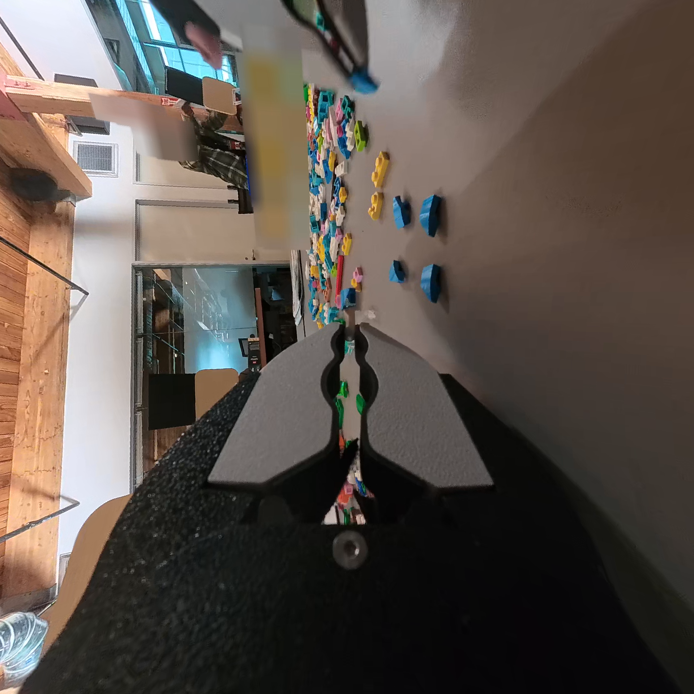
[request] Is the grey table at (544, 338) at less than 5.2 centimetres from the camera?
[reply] no
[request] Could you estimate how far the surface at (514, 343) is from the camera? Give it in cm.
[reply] The camera is separated from the surface at (514, 343) by 8.6 centimetres.
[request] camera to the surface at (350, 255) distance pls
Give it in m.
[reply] From where the picture was taken, the surface at (350, 255) is about 0.241 metres away.
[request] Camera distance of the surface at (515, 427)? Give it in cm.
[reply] Relative to the camera, the surface at (515, 427) sits at a depth of 8.8 centimetres.
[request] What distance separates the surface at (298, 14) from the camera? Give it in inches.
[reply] From the lens, the surface at (298, 14) is about 4.4 inches away.
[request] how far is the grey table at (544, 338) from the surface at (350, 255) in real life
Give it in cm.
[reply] The surface at (350, 255) and the grey table at (544, 338) are 18.7 centimetres apart.
